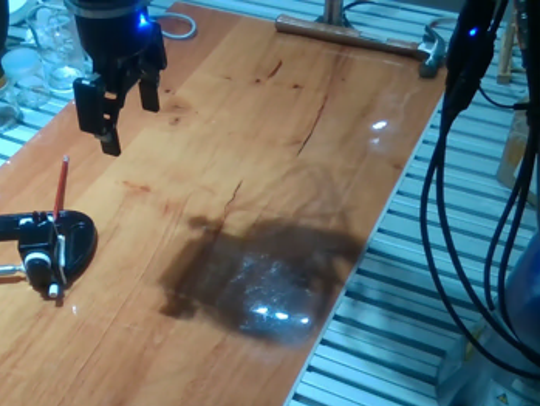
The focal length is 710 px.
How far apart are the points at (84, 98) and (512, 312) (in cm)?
48.0
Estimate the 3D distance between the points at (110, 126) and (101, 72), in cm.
5.8
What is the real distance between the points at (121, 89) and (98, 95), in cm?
3.8
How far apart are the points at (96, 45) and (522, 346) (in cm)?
51.4
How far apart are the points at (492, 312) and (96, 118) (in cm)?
45.2
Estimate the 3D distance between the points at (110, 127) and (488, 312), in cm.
44.1
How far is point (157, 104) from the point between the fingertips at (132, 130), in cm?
4.6
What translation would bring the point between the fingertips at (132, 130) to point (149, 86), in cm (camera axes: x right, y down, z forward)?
2.0, -5.2, -0.2
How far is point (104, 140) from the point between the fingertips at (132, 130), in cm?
6.1
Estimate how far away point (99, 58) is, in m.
0.73
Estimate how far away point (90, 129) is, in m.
0.76
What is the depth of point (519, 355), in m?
0.69
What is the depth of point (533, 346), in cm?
67.5
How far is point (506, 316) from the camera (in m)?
0.70
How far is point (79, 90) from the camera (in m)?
0.73
